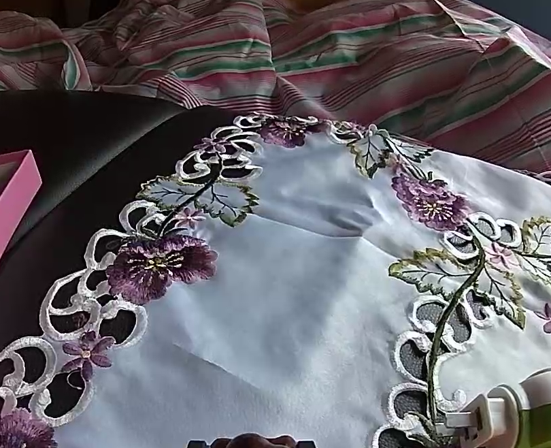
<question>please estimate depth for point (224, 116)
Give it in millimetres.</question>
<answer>382 mm</answer>
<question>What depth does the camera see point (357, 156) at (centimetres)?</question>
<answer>33.2 cm</answer>
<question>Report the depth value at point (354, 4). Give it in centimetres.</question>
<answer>61.3 cm</answer>
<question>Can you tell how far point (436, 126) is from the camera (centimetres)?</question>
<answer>48.1 cm</answer>
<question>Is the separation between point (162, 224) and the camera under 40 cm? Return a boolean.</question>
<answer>true</answer>
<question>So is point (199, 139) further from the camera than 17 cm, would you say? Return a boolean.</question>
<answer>true</answer>
